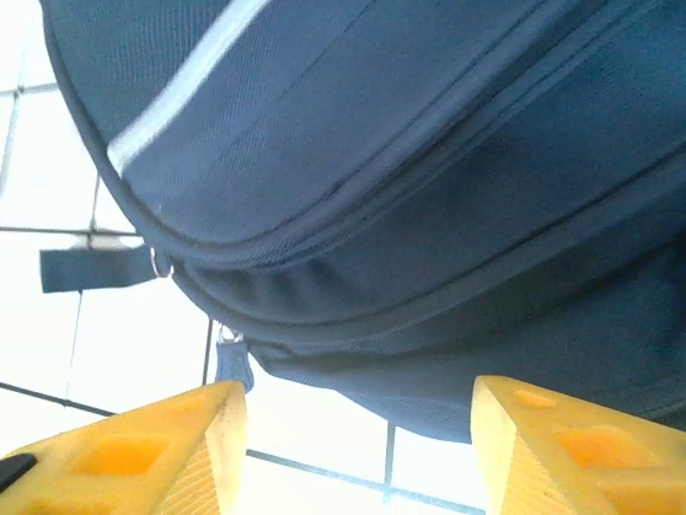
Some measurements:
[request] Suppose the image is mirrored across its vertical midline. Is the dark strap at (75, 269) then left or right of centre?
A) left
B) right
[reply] B
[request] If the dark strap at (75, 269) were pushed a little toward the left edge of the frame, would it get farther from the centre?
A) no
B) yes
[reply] B
